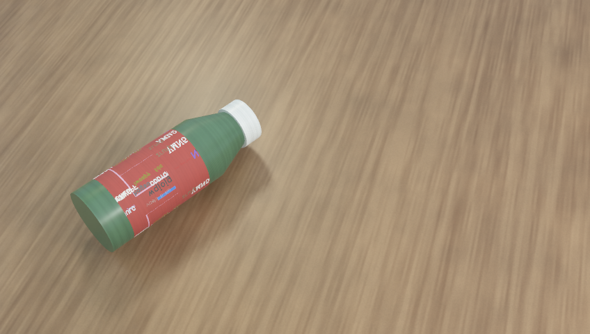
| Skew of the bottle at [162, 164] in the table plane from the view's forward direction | 51 degrees |
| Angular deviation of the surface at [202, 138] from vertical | 63 degrees |
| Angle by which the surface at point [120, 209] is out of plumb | 42 degrees |
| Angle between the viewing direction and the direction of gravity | 42 degrees |
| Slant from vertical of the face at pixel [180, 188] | 13 degrees |
